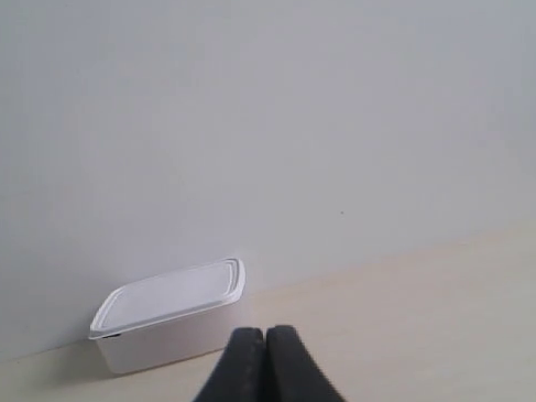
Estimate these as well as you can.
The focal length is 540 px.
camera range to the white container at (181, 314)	60.8 cm
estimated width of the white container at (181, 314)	17.8 cm
